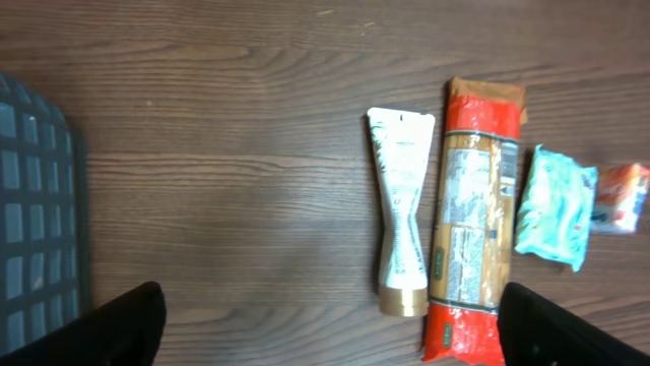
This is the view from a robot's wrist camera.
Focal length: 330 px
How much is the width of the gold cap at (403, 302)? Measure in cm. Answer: Close to 2.3 cm.
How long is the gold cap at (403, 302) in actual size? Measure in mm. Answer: 43 mm, roughly.
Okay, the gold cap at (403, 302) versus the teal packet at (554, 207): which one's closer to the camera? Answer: The gold cap, by the look of it.
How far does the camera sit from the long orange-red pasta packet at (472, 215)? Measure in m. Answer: 0.343 m.
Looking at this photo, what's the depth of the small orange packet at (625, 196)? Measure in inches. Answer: Around 13.6 in.
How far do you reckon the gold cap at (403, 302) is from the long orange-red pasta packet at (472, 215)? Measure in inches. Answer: Somewhere around 4.6 in.
